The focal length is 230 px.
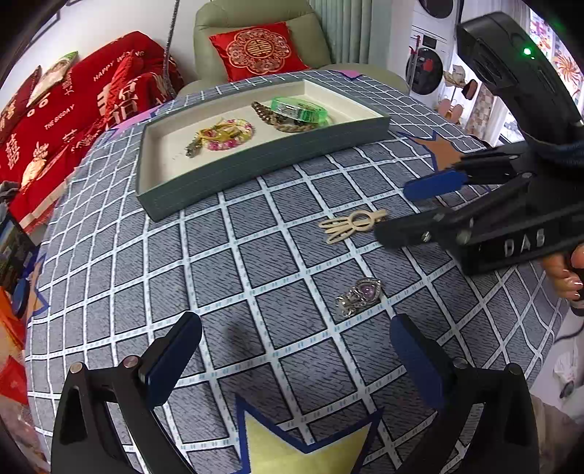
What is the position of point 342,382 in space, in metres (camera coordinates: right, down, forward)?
(0.027, 0.075, 0.109)

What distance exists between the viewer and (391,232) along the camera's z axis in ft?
0.434

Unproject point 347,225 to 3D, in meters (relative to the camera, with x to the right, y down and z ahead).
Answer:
(0.040, -0.018, 0.166)

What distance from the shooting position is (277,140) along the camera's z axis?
181 millimetres

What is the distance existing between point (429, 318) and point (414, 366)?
64 millimetres

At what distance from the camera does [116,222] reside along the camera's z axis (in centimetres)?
18.2

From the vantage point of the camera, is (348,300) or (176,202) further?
(176,202)

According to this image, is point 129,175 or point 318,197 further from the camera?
point 129,175

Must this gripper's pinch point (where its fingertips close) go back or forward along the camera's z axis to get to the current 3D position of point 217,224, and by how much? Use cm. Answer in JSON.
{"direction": "forward", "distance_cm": 4.4}

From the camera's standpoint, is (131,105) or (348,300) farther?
(131,105)

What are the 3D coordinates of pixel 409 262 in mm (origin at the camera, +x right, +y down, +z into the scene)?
(85, 9, 151)

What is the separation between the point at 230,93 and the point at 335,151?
8.47 inches

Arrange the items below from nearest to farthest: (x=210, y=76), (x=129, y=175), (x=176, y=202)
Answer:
(x=176, y=202), (x=129, y=175), (x=210, y=76)

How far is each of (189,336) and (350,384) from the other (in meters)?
0.090

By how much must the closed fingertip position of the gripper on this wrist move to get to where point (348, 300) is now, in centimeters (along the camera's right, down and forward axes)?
(3.4, -0.3, 0.3)

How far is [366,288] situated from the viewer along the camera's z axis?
138 millimetres

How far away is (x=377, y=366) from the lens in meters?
0.113

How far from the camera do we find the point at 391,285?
0.464 feet

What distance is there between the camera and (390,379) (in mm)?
108

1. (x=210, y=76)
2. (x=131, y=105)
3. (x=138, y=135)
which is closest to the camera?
(x=138, y=135)

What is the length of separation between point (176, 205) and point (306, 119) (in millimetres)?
178

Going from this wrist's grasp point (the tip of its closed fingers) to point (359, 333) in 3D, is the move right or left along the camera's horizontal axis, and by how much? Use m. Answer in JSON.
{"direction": "right", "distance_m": 0.039}

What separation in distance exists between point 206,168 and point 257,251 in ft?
0.271

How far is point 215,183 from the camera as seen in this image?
184 mm

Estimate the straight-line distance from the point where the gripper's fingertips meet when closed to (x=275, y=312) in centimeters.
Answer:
1.3

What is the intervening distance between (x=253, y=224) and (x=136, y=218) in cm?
12.7

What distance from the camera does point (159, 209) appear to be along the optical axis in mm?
170
